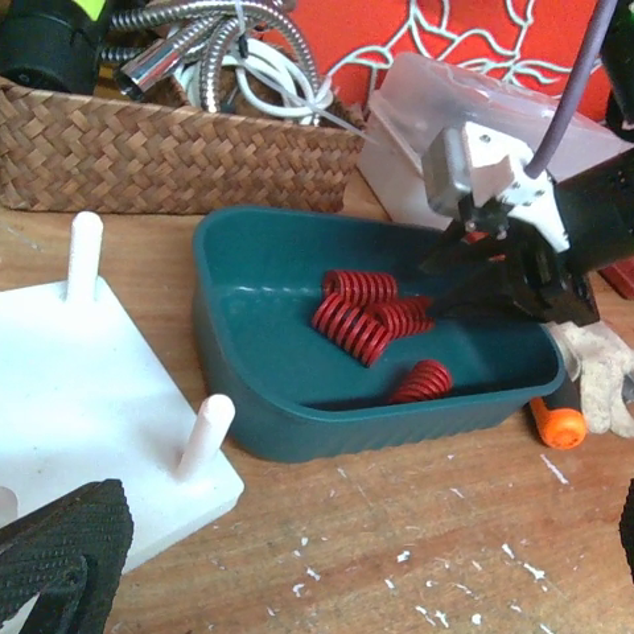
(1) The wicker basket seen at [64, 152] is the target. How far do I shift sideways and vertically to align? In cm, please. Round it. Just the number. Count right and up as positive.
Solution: -19, 3
